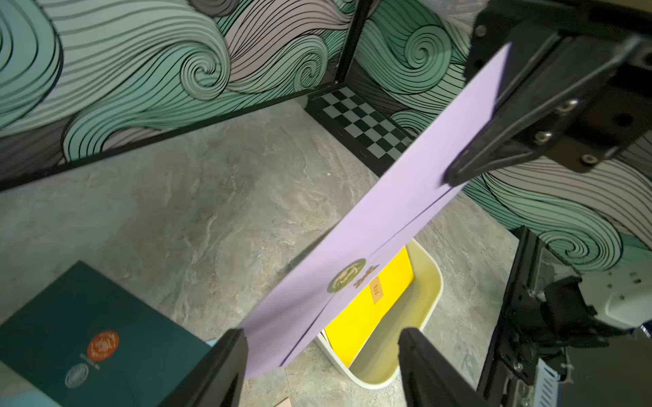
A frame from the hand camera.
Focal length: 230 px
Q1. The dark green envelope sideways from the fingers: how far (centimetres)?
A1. 30.9 cm left

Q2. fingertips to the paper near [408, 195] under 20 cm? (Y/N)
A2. Y

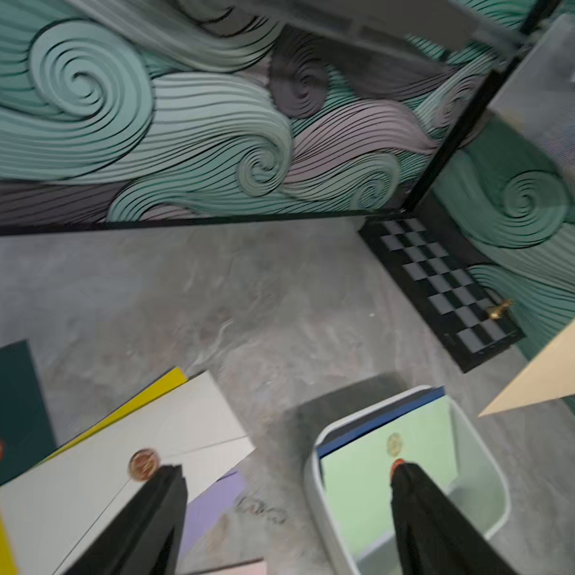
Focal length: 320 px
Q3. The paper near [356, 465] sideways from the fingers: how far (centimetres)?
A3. 7.5 cm right

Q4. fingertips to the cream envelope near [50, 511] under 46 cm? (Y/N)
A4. Y

